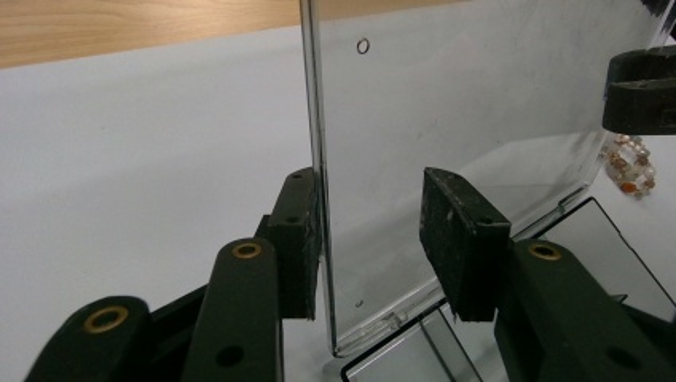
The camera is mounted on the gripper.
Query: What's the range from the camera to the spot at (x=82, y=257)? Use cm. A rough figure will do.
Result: The camera is 16 centimeters from the spot at (x=82, y=257).
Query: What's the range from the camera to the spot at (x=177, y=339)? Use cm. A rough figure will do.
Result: The camera is 6 centimeters from the spot at (x=177, y=339).
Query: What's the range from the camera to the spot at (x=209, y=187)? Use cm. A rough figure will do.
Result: The camera is 19 centimeters from the spot at (x=209, y=187).
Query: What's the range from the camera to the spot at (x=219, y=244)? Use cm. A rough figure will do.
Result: The camera is 18 centimeters from the spot at (x=219, y=244).
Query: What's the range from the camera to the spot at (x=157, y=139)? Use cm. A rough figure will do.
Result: The camera is 19 centimeters from the spot at (x=157, y=139).
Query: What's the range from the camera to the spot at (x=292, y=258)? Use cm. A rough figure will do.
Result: The camera is 8 centimeters from the spot at (x=292, y=258).
